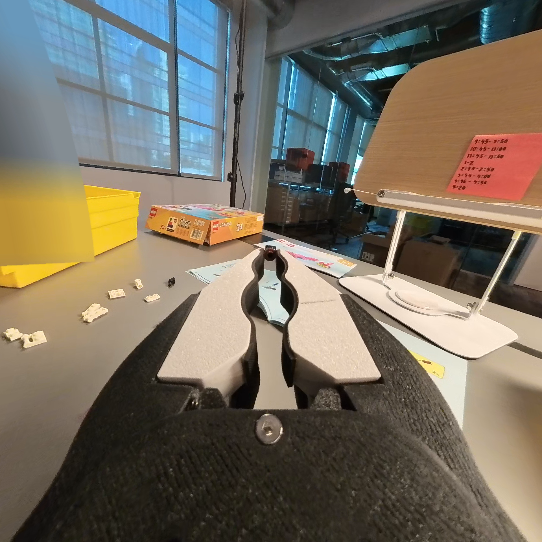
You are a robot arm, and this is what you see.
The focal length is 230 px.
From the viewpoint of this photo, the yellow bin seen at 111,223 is 42.2 centimeters away.
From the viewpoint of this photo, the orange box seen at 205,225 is 51.3 centimeters away.
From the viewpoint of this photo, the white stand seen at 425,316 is 34.0 centimeters away.
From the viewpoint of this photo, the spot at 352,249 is 369.1 centimeters away.
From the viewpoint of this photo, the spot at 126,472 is 4.4 centimeters away.
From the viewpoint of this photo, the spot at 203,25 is 280.1 centimeters away.
